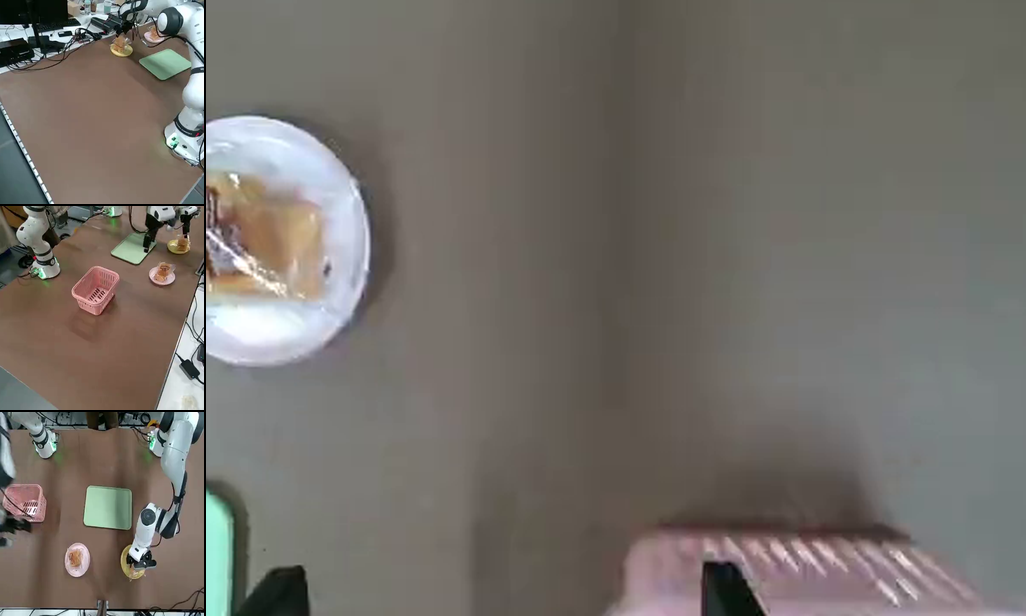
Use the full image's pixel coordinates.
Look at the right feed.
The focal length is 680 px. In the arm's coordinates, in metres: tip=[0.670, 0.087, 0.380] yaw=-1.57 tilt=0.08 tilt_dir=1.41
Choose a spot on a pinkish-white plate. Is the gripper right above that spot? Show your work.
Pinkish-white plate: at (259, 334)
Where the gripper would land: (578, 352)
Error right in the image: about -0.250 m
Error up in the image: about 0.014 m
Image right, in the arm's axes = (cos(yaw), sin(yaw)) = (cos(-1.57), sin(-1.57)) = (0.001, -1.000)
Image up, in the arm's axes = (-sin(yaw), cos(yaw)) = (1.000, 0.001)
Move = error right * image right + error up * image up = -0.250 * (0.001, -1.000) + 0.014 * (1.000, 0.001) = (0.014, 0.250) m
New position = tip + move = (0.670, 0.087) + (0.014, 0.250) = (0.684, 0.337) m
Distance to move = sqrt(0.014^2 + 0.250^2) = 0.250 m
Lined up (within 0.02 m)? 0.250 >= 0.02, so no
